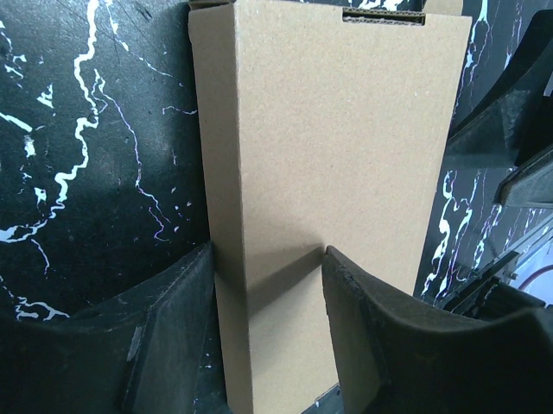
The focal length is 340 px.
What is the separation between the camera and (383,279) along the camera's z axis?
0.19 meters

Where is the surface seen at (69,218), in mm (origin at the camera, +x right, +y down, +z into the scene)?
(-66, 3, 111)

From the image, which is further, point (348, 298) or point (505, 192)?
point (505, 192)

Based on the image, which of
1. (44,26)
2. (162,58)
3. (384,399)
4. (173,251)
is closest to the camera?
(384,399)

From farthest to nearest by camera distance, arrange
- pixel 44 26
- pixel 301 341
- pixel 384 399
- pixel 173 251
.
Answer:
1. pixel 301 341
2. pixel 173 251
3. pixel 44 26
4. pixel 384 399

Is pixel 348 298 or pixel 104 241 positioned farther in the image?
pixel 104 241

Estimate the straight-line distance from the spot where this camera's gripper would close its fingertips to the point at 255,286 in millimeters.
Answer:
21

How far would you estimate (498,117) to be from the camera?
8.60 inches

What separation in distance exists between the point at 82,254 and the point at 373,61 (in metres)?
0.13

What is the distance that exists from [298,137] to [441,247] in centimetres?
25.4

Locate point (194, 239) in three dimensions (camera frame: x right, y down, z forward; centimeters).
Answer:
(-3.2, 1.3, 14.4)

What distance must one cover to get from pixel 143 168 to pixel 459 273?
369 millimetres

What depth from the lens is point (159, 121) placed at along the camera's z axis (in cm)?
11.8

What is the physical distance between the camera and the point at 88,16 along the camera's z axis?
0.10 m

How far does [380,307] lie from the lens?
0.255 ft

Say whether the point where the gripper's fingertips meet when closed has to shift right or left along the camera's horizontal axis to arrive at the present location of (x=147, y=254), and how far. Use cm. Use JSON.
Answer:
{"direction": "left", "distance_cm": 4.7}

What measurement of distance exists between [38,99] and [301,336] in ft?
0.46

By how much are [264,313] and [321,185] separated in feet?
0.19

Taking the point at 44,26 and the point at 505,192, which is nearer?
the point at 44,26

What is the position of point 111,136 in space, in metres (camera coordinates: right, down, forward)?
(-0.052, -0.024, 0.111)

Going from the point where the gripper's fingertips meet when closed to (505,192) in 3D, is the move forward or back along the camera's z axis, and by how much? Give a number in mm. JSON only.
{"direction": "forward", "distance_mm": 23}

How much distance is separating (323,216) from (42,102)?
4.10 inches

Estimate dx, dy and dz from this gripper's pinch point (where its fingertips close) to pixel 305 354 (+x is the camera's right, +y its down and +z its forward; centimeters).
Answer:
(2.0, 5.5, 2.2)

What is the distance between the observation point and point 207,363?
0.577 ft

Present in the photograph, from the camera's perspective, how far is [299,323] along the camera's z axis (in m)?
0.16

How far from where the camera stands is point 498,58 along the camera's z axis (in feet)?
0.84

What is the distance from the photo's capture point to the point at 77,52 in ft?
0.32
